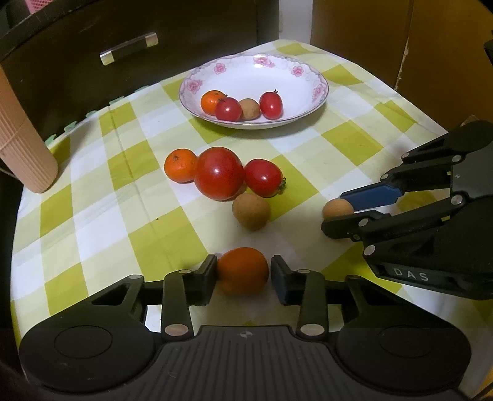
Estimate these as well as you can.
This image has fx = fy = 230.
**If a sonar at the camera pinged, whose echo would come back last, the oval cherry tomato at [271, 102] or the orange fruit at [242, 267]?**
the oval cherry tomato

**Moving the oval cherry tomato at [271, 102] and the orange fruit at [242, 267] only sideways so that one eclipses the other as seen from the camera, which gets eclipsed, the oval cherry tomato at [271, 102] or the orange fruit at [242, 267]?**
the oval cherry tomato

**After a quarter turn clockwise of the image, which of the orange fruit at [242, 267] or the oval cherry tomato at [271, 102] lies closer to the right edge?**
the oval cherry tomato

